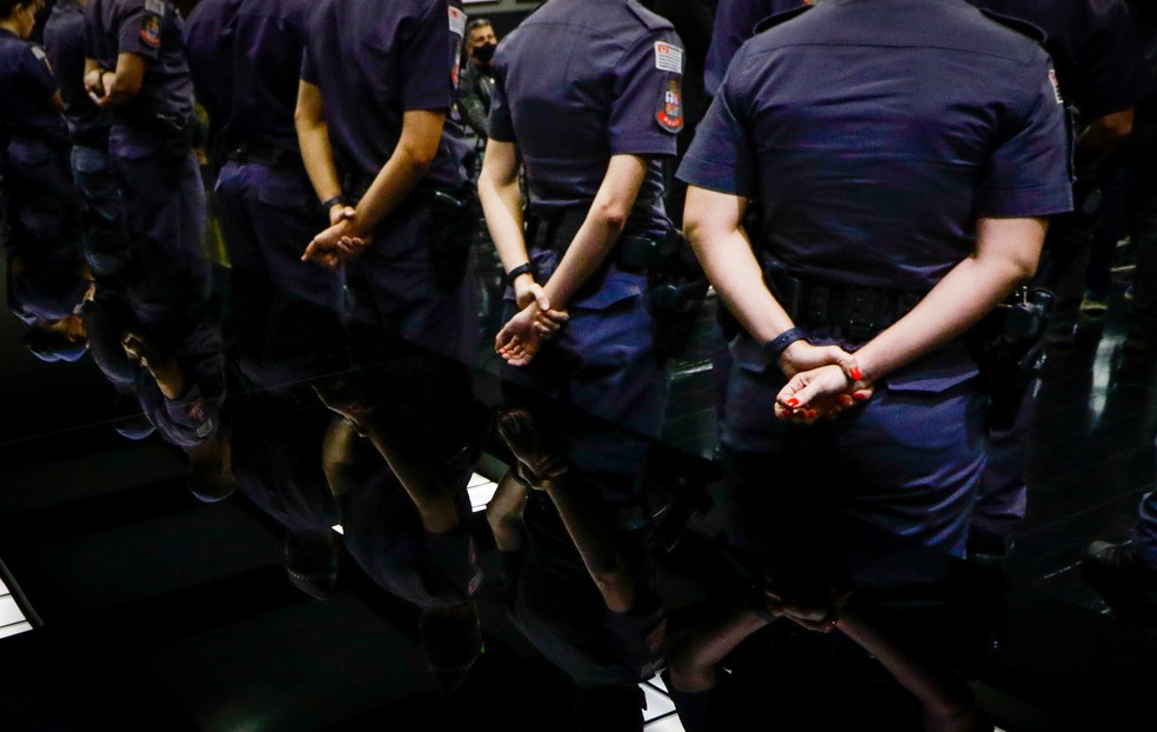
Find the distance between the black duty belt at x=841, y=305 and the camera. [feet] Roughly is fine.
Answer: Around 8 feet.
